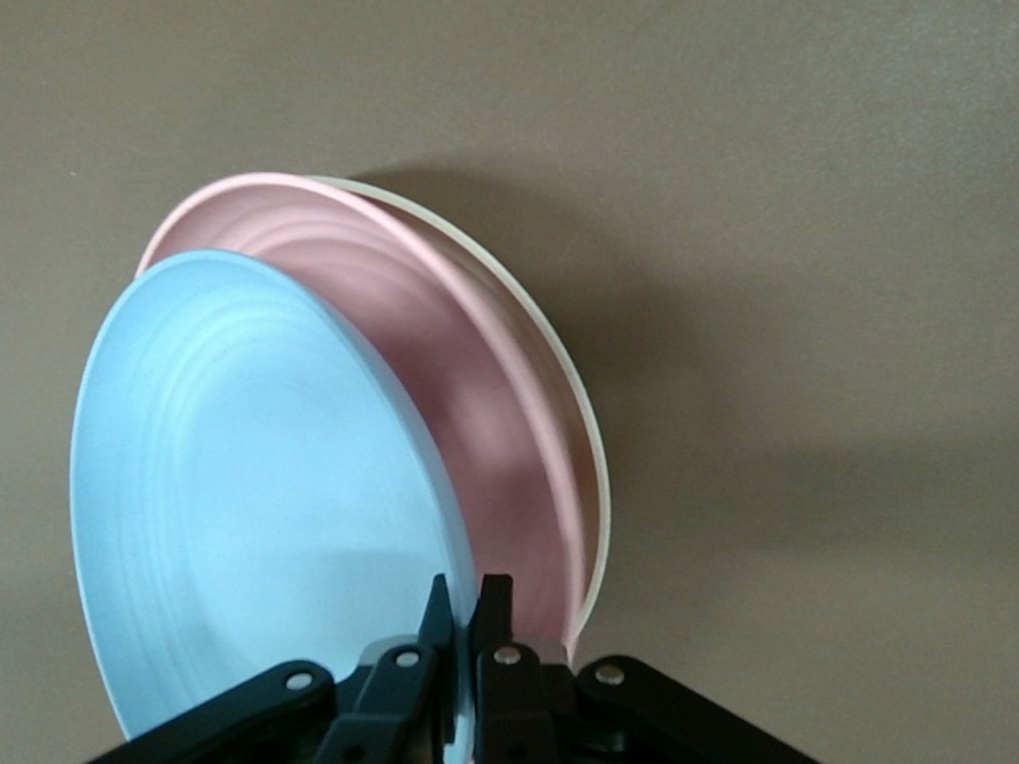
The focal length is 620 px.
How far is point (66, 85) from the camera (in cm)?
24.2
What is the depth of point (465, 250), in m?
0.190
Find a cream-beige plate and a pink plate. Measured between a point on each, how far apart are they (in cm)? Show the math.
Cream-beige plate: pixel (581, 432), depth ~ 18.9 cm
Pink plate: pixel (486, 414), depth ~ 19.2 cm
Offset in the image plane ~ 3.0 cm
Depth offset = 19.2 - 18.9 = 0.3 cm
Distance = sqrt(offset in the image plane**2 + depth offset**2) = sqrt(3.0**2 + 0.3**2) = 3.0 cm
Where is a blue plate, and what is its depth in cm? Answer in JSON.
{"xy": [257, 510], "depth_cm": 21.2}
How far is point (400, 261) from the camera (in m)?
0.189
